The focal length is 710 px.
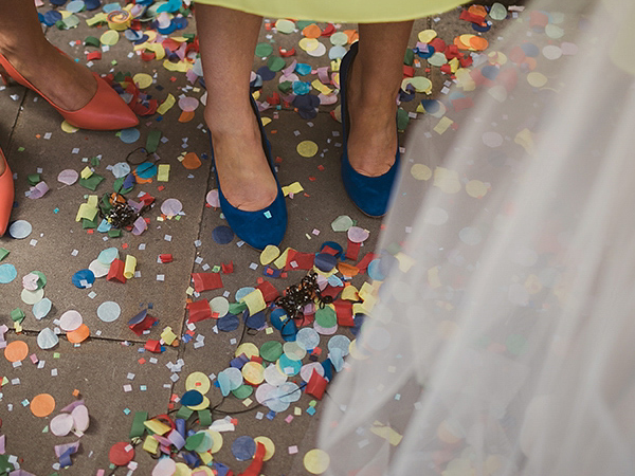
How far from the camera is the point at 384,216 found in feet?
4.73

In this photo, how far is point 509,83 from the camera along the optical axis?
985 millimetres

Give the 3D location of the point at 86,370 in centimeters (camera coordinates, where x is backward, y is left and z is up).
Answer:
(-124, 41, -24)

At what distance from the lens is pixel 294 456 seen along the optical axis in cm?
119

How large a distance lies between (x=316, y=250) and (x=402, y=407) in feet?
1.28

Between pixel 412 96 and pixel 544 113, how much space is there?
78 centimetres

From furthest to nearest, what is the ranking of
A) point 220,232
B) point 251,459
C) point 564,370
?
point 220,232
point 251,459
point 564,370

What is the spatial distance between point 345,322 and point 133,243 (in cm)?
44

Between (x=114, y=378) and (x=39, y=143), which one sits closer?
(x=114, y=378)

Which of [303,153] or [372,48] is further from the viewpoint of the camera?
[303,153]

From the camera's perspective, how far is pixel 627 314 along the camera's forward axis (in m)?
0.73

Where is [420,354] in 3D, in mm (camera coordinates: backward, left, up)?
(-1054, -146, -167)

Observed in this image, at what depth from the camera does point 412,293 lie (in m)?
1.07

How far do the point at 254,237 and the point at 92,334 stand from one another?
35 cm

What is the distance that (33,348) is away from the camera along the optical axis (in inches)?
49.5

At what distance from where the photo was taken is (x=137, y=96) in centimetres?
158

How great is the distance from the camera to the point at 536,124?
940 millimetres

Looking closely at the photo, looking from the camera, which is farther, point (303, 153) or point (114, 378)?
point (303, 153)

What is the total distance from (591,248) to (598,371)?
13cm

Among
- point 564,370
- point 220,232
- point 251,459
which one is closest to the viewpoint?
point 564,370

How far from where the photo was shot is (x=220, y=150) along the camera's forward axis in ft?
4.40

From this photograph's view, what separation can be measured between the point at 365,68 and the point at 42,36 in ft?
2.18

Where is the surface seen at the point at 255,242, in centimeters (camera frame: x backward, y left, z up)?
(-138, 12, -1)
